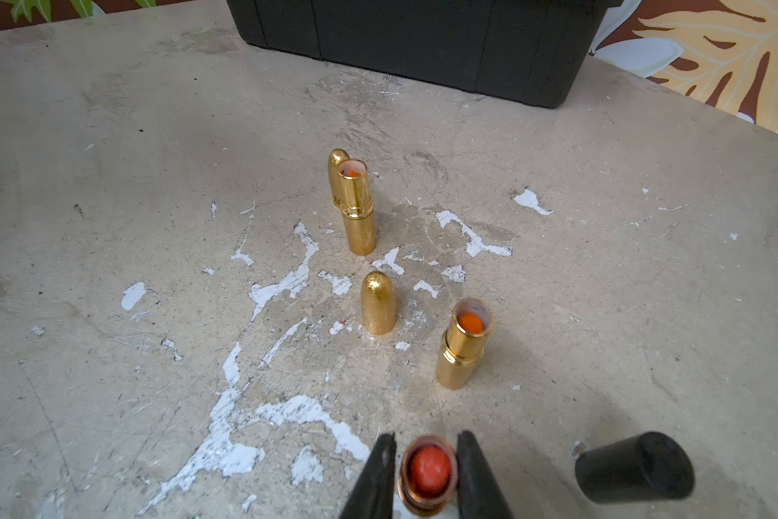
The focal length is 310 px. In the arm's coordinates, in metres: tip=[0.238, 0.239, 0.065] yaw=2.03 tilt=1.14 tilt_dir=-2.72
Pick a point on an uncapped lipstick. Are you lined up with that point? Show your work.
Uncapped lipstick: at (427, 471)
Where the gripper would land if lowered vertically: (425, 449)
Error right in the picture ≈ 0.000 m
Error up in the picture ≈ -0.007 m
Picture right, in the arm's axes = (cos(yaw), sin(yaw)) = (cos(2.03), sin(2.03)) = (-0.443, 0.896)
Picture up, in the arm's axes = (-sin(yaw), cos(yaw)) = (-0.896, -0.443)
Move = error right · picture right + error up · picture up = 0.000 · (-0.443, 0.896) + (-0.007) · (-0.896, -0.443) = (0.006, 0.003) m
Target = tip + move = (0.238, 0.239) + (0.006, 0.003) = (0.244, 0.242) m
Length of the move = √(0.006² + 0.003²) = 0.007 m
Lined up (within 0.02 m)? 0.007 < 0.02, so yes
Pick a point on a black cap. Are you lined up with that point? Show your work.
Black cap: at (634, 469)
Where the gripper would land if lowered vertically: (425, 449)
Error right in the picture ≈ 0.078 m
Error up in the picture ≈ -0.001 m
Picture right, in the arm's axes = (cos(yaw), sin(yaw)) = (cos(2.03), sin(2.03)) = (-0.443, 0.896)
Picture up, in the arm's axes = (-sin(yaw), cos(yaw)) = (-0.896, -0.443)
Move = error right · picture right + error up · picture up = 0.078 · (-0.443, 0.896) + (-0.001) · (-0.896, -0.443) = (-0.034, 0.070) m
Target = tip + move = (0.238, 0.239) + (-0.034, 0.070) = (0.204, 0.309) m
Length of the move = √((-0.034)² + 0.070²) = 0.078 m
Lined up (within 0.02 m)? 0.078 ≥ 0.02, so no
